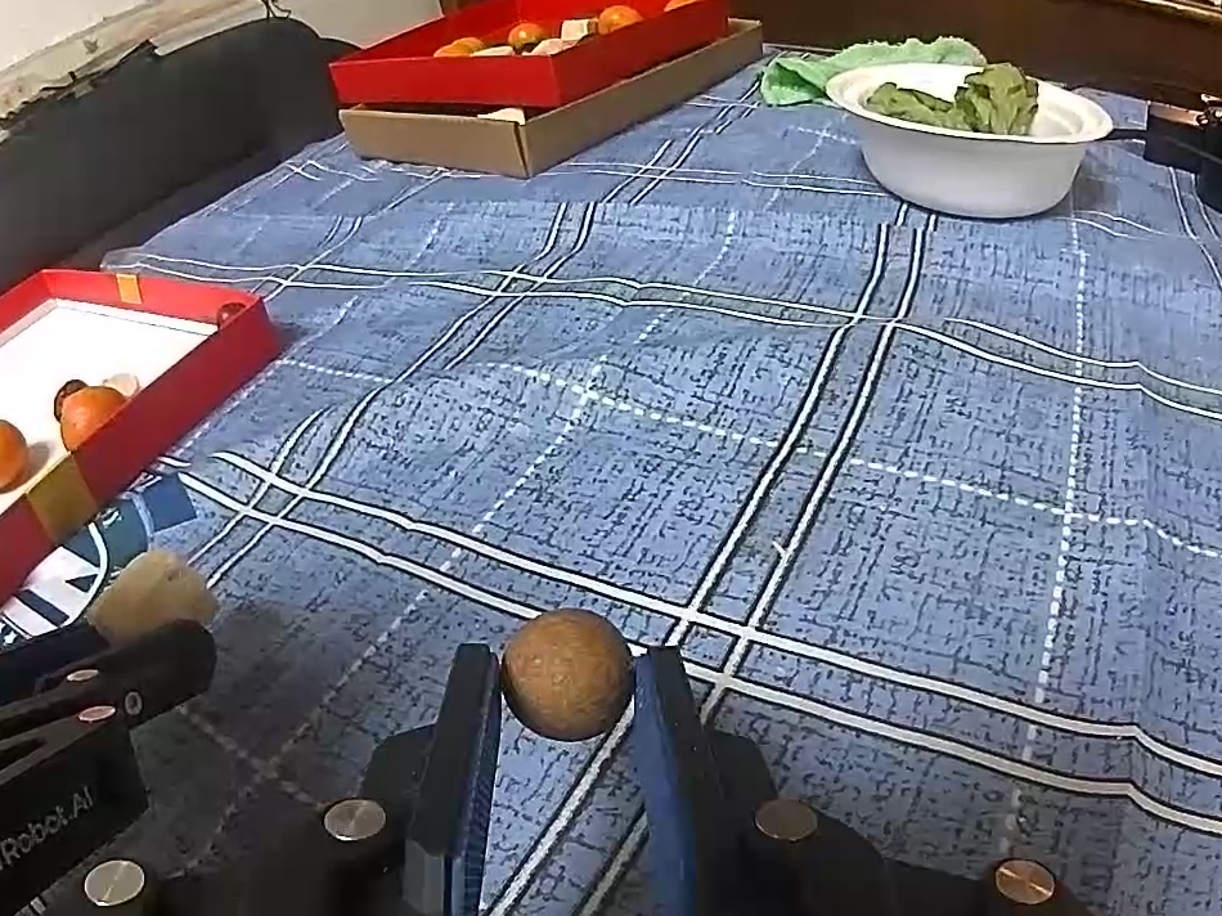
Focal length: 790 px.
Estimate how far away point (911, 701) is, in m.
0.16
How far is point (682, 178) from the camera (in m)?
0.41
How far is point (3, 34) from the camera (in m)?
0.99
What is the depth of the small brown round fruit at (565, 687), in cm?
12.2
